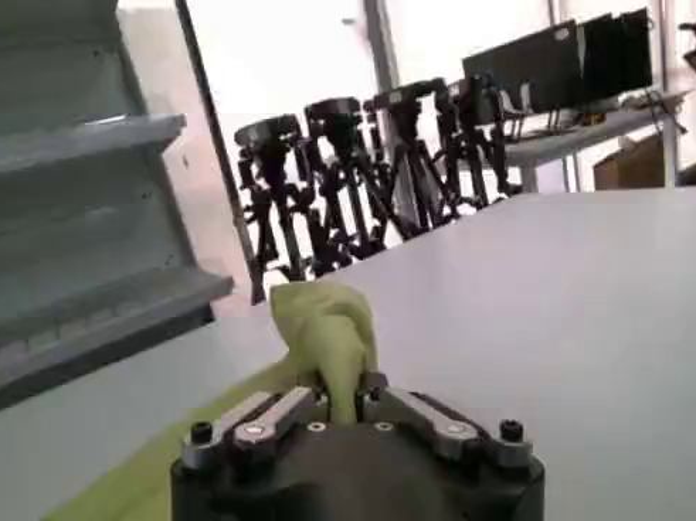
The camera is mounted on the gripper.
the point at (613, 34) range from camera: 1.98 meters
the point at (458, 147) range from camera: 1.59 meters
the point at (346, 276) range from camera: 0.63 meters
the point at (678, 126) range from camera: 2.20 meters
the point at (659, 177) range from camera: 2.73 meters
